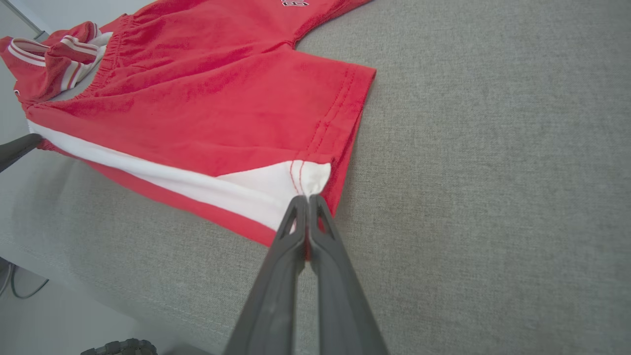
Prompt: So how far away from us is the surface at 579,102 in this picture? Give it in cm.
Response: Its depth is about 12.6 centimetres.

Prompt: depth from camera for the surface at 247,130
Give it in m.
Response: 0.178 metres from the camera.

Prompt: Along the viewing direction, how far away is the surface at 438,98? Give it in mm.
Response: Depth: 150 millimetres.

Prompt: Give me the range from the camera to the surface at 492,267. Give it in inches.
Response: Estimated at 4.4 inches.

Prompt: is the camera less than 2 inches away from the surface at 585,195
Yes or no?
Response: no

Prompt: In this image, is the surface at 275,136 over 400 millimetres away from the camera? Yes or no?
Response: no

